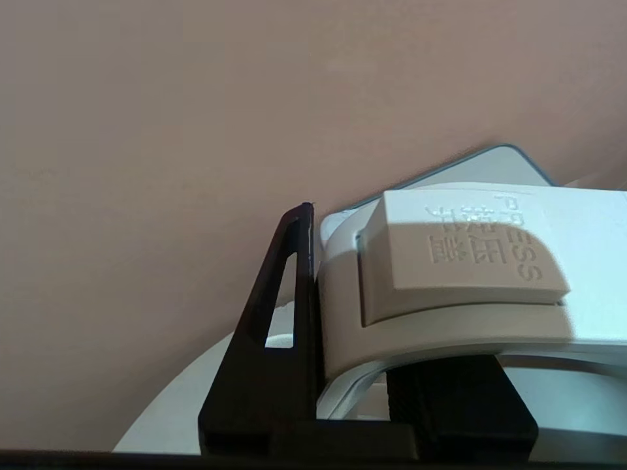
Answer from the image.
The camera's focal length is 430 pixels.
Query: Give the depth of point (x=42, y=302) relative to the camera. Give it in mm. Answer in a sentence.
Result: From the lens, point (x=42, y=302) is about 349 mm away.
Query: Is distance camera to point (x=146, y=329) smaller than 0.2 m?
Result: No
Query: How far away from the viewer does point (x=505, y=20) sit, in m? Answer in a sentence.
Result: From the lens, point (x=505, y=20) is about 0.30 m away.
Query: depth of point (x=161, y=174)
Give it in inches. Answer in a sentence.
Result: Measured from the camera, point (x=161, y=174) is 12 in away.
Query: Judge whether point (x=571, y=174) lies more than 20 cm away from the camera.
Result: Yes
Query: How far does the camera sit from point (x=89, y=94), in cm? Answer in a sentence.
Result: From where the picture was taken, point (x=89, y=94) is about 25 cm away.
